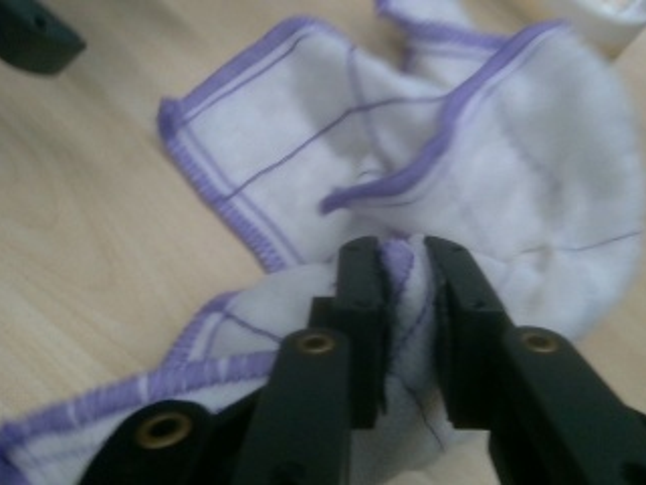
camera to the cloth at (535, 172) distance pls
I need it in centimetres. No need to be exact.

roughly 15 cm

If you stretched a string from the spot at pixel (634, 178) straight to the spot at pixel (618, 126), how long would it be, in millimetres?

roughly 18 mm

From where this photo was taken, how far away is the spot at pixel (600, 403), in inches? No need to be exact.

roughly 2 in

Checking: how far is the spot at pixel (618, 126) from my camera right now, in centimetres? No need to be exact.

roughly 13 cm

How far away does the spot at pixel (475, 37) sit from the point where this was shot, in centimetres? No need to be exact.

roughly 17 cm

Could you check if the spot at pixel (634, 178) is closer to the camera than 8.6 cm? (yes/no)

no

